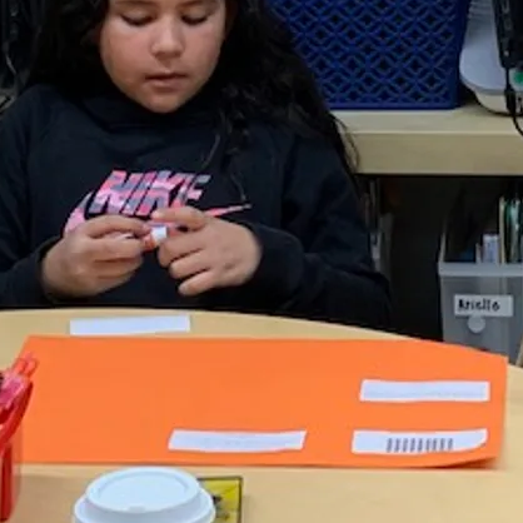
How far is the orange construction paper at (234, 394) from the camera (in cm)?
139.7
